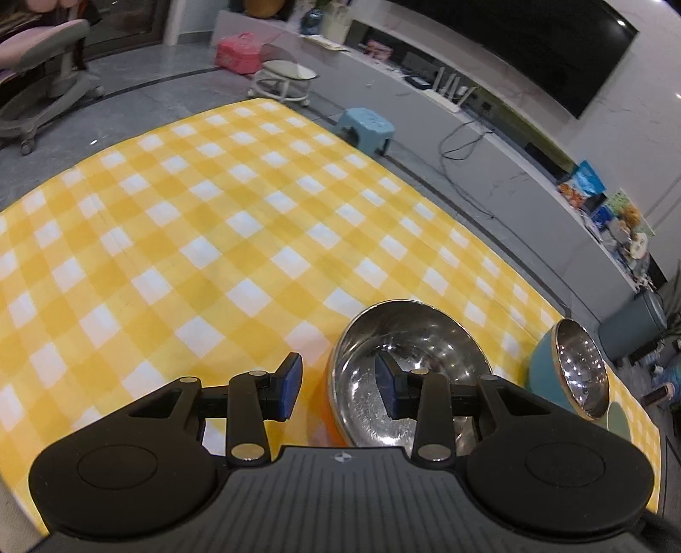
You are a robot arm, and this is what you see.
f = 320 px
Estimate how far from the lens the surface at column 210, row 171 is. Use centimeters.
32.6 centimetres

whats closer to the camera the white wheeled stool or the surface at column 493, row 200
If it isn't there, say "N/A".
The white wheeled stool

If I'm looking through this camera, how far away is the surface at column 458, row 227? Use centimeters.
44.2 centimetres

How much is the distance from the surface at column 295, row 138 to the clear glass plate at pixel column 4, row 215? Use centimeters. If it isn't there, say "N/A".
N/A

